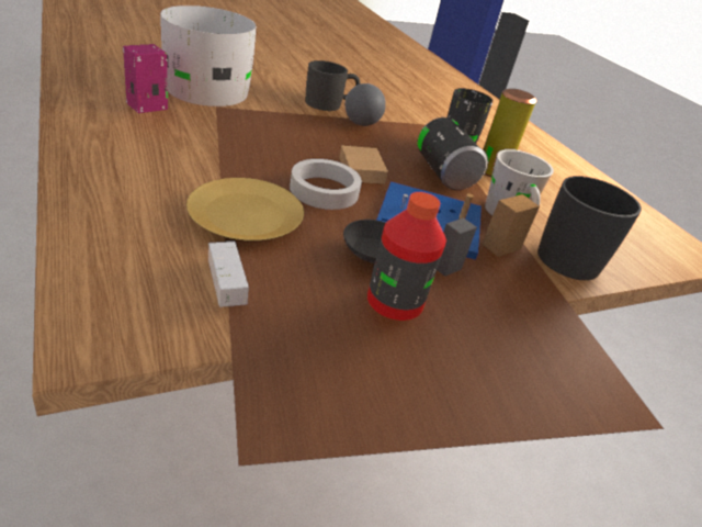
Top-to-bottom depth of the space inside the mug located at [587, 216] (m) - 0.099 m
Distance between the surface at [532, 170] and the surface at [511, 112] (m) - 0.100 m
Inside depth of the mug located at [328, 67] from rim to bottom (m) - 0.065 m
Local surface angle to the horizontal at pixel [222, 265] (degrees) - 1°
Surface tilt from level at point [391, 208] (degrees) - 0°
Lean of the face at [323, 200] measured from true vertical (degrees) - 0°
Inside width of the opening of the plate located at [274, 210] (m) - 0.140 m
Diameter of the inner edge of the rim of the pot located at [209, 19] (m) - 0.150 m
